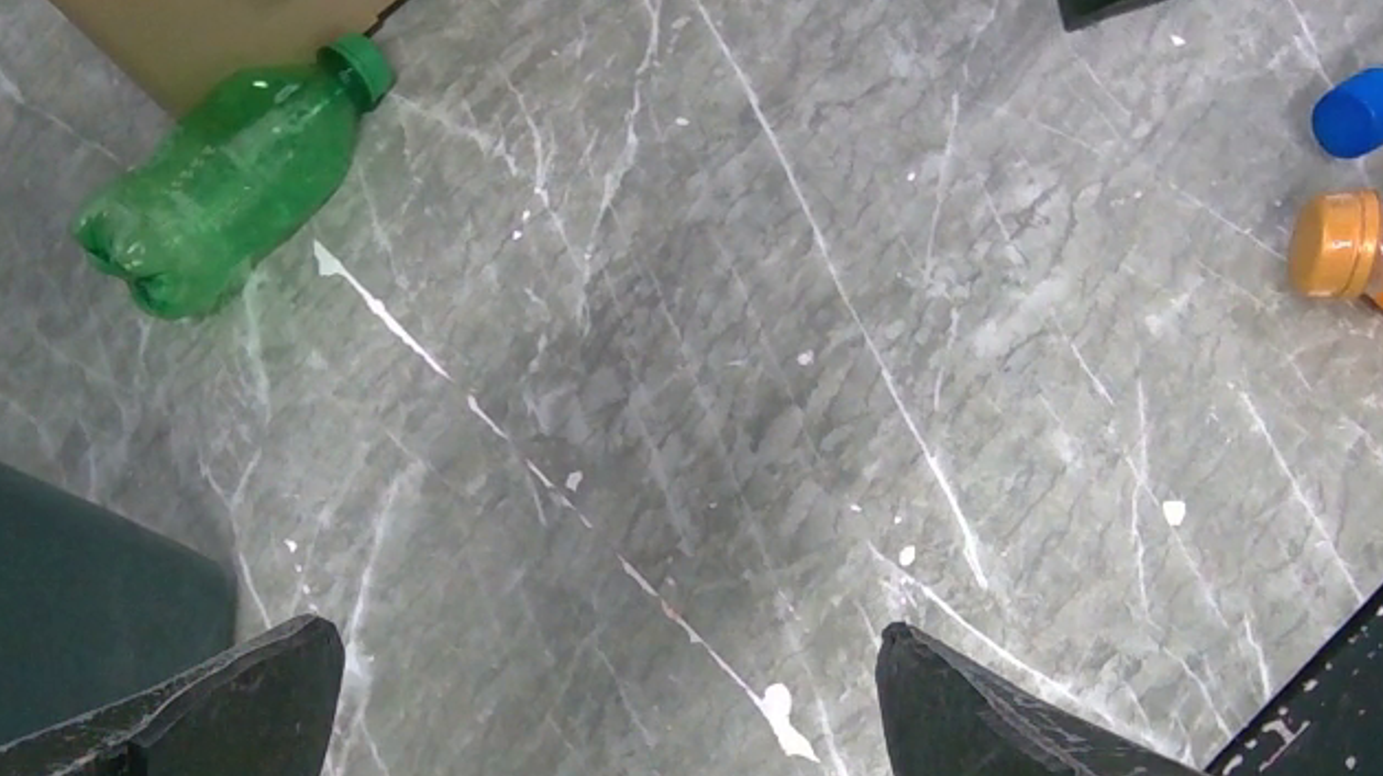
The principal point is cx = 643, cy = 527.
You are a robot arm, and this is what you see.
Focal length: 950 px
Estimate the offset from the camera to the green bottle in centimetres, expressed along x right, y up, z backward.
(-19.6, 12.5, -39.7)
